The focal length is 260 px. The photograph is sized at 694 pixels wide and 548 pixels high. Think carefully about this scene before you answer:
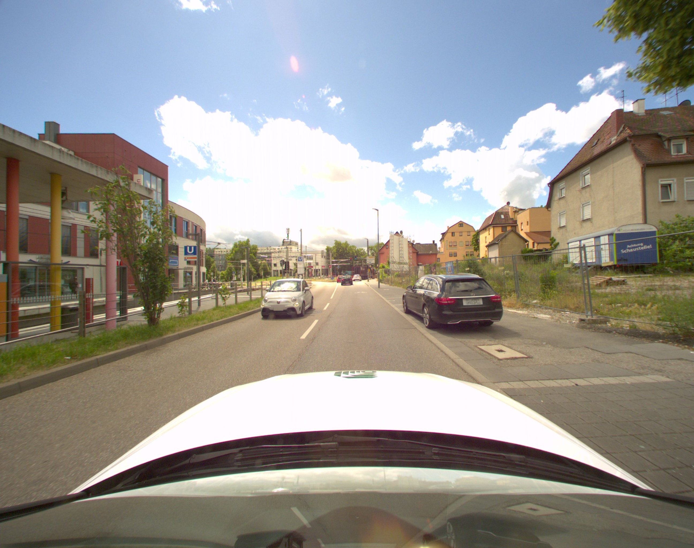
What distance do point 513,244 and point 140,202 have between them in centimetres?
3771

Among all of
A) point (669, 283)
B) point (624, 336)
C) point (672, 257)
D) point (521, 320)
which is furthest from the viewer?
point (672, 257)

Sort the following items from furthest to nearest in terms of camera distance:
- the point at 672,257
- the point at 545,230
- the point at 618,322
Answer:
the point at 545,230, the point at 672,257, the point at 618,322

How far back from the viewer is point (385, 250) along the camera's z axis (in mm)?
62578

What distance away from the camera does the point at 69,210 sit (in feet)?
30.2

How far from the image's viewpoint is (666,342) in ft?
15.4

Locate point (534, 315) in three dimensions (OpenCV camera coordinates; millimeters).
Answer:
(5708, 1309, 8101)

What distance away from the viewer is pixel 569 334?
18.7 ft

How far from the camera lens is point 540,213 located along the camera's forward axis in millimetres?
50087

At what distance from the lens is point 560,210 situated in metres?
27.1

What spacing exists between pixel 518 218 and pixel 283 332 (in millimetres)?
64434

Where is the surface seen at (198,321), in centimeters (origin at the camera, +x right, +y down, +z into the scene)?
(-488, 154, 827)

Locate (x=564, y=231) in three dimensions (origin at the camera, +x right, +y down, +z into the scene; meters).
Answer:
(21.76, -4.09, 26.55)

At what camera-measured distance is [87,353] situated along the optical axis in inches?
180

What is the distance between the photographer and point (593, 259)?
61.1 ft

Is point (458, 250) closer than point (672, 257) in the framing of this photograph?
No

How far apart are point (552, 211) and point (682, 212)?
36.4ft

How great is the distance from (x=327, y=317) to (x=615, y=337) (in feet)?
26.1

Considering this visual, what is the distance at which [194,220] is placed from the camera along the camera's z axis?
43.2m

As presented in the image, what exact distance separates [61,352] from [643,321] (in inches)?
438

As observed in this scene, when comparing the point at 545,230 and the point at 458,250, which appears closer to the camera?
the point at 545,230

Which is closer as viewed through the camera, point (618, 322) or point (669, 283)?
point (618, 322)

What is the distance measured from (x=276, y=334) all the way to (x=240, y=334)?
1078 millimetres
